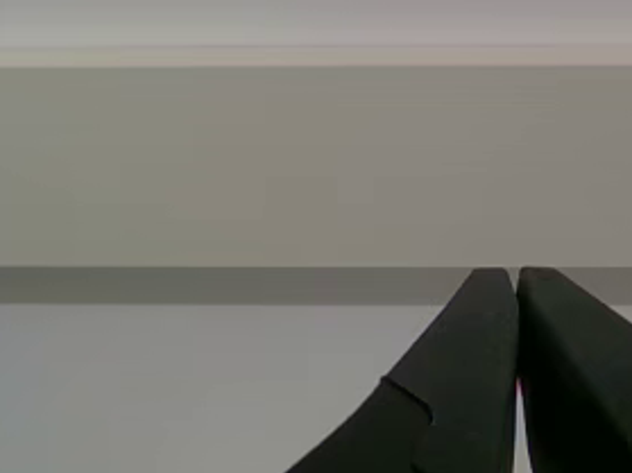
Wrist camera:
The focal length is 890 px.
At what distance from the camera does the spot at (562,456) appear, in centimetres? Its depth is about 8.1 cm.
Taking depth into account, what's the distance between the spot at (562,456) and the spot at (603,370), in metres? About 0.012 m, straight-line.
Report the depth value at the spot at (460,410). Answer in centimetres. Somewhere near 6.7 cm.
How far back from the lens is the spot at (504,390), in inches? The camera is 2.8 in from the spot at (504,390).
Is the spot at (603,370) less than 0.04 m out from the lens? no
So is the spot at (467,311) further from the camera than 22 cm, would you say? no
